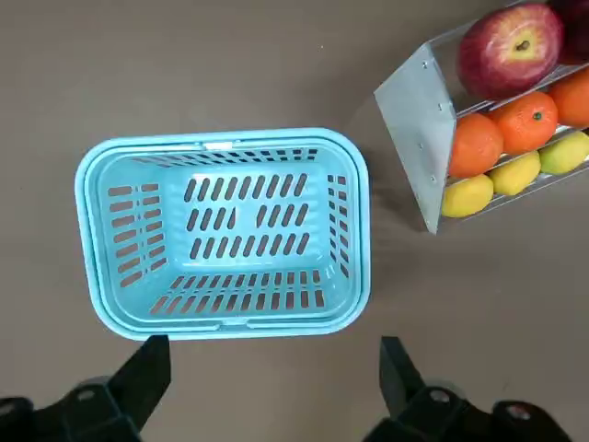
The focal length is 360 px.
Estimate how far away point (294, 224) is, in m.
0.574
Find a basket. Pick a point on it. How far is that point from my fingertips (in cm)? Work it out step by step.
Where the fingertips would meet: at (277, 342), depth ~ 15.6 cm
Basket: at (226, 327), depth ~ 41.8 cm
Forward = object depth - fingertip depth = 41.8 - 15.6 = 26.2 cm
Right of the fingertips ~ -7.3 cm
Down from the fingertips ~ 6.8 cm
Total distance = sqrt(forward**2 + right**2 + down**2) = sqrt(26.2**2 + (-7.3)**2 + 6.8**2) = 28.0 cm
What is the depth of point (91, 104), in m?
0.548
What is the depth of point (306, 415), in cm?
62.8
